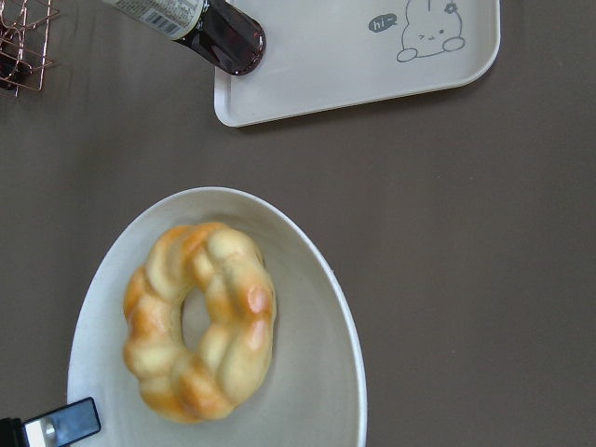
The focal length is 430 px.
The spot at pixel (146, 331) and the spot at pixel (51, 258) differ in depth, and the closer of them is the spot at pixel (146, 331).
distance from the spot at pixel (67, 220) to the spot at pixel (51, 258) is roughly 0.072 meters
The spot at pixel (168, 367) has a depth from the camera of 0.226 meters.
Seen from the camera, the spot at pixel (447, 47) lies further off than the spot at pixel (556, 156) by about 0.050 meters.
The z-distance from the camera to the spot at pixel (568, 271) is 0.315 meters.
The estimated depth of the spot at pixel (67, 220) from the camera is 0.673 meters.
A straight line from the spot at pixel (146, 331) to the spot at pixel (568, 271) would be 0.293 meters long.
